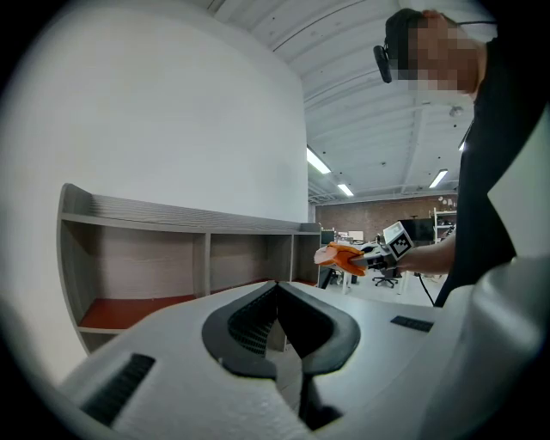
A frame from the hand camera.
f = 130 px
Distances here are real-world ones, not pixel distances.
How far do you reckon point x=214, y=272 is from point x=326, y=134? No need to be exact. 8 feet
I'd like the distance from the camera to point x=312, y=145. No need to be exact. 7 feet
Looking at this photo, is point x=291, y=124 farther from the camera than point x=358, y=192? nope
